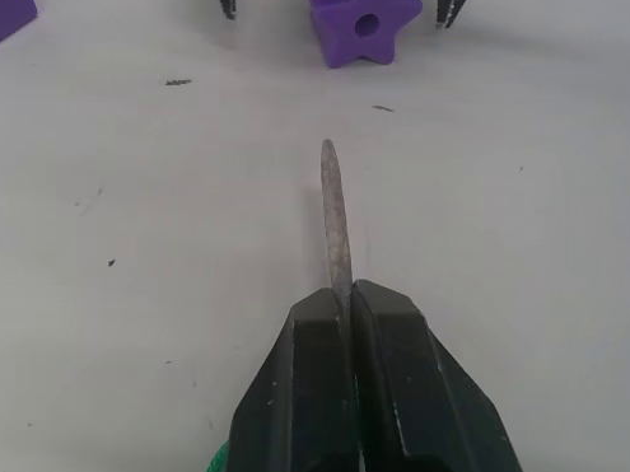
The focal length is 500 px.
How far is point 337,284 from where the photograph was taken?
0.104m

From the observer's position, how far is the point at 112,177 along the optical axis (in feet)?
0.420

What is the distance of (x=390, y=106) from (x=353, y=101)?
0.011 meters

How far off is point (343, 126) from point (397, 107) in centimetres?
1.9

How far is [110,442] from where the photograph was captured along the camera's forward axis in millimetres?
89

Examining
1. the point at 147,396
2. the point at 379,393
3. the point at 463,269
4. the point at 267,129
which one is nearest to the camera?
the point at 379,393

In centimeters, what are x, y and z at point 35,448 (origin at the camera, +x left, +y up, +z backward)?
(5.1, -3.8, -8.7)

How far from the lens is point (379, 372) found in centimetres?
6.7

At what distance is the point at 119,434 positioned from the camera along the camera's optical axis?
90mm

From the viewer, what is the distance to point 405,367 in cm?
6.7

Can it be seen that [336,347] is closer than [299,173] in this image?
Yes

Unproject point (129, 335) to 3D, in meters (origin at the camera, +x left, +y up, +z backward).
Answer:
(0.038, -0.020, -0.102)

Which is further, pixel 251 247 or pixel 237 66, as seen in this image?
pixel 237 66

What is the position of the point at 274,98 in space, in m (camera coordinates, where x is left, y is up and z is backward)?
(0.012, 0.041, -0.150)

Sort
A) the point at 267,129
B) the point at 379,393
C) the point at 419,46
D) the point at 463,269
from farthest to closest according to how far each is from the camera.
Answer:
the point at 419,46 > the point at 267,129 > the point at 463,269 > the point at 379,393

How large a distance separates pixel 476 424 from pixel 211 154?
0.320 ft

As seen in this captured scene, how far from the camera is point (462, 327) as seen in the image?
10.7 cm

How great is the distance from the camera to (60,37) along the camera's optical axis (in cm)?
16.3

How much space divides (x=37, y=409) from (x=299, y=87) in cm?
11.1

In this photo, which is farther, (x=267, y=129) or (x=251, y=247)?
(x=267, y=129)

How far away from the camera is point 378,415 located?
65mm

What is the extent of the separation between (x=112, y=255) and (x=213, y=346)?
3.4cm

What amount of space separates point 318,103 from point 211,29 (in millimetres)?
50
